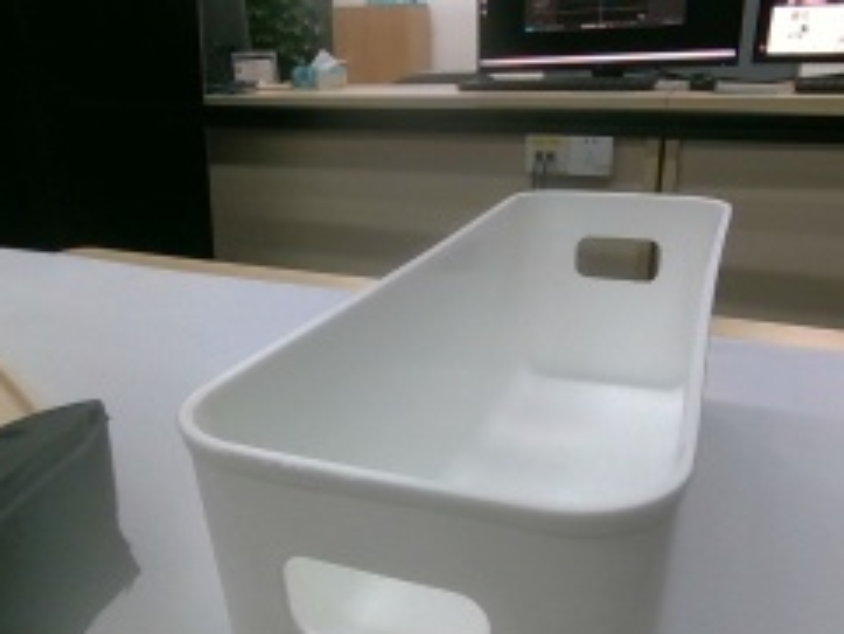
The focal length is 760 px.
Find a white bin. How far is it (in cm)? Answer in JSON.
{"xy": [443, 450], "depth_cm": 30.4}
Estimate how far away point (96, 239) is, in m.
1.63
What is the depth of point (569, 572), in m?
0.12
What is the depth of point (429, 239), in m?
1.70
